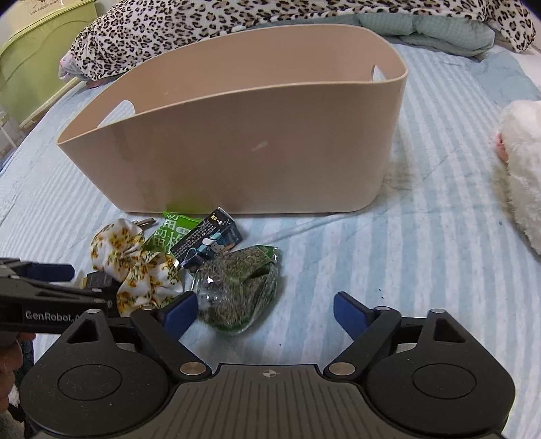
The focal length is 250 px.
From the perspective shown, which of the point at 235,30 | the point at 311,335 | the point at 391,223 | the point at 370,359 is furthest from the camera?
the point at 235,30

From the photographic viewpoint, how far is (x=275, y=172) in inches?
6.24

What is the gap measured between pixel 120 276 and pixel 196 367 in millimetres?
132

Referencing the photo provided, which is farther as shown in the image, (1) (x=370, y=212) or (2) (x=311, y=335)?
(1) (x=370, y=212)

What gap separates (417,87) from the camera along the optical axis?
288 mm

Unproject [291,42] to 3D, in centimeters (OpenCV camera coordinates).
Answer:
(2.5, -22.5, 22.8)

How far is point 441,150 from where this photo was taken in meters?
0.21

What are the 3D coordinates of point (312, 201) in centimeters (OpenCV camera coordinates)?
(3.1, -2.6, 18.3)

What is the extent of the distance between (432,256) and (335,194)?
89 mm

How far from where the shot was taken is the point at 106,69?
22.30 inches

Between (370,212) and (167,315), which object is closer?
(167,315)

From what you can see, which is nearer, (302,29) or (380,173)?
(380,173)

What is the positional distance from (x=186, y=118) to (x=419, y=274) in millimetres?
183

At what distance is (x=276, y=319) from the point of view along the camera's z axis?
0.16m

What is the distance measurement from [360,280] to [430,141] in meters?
0.18

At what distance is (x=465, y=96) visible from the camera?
270 mm

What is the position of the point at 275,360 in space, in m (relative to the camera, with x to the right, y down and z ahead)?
(0.003, 0.079, 0.148)

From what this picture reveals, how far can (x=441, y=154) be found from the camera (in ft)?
0.69

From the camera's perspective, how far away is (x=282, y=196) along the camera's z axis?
0.594 ft

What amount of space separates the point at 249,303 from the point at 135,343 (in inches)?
3.24

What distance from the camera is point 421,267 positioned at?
16.0 centimetres

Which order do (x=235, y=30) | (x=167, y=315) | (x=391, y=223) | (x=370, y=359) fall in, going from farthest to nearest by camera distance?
(x=235, y=30) → (x=391, y=223) → (x=167, y=315) → (x=370, y=359)

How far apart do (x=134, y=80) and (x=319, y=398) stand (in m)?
0.37
